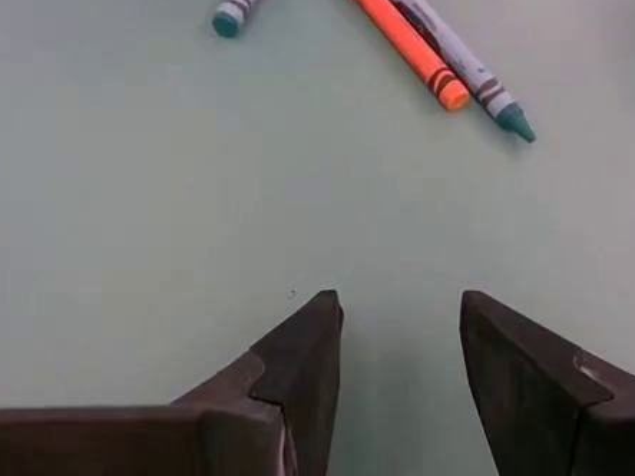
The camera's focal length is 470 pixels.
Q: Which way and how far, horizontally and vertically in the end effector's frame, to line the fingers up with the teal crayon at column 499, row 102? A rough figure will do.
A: 4 cm to the right; 4 cm up
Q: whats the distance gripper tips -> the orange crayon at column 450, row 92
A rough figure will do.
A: about 9 cm
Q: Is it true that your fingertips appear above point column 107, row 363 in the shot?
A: yes
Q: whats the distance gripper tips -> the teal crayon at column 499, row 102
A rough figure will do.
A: about 9 cm
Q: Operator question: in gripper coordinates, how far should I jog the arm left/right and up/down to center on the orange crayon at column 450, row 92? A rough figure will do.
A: 2 cm to the right; 5 cm up
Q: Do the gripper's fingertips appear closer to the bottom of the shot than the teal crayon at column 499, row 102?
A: yes
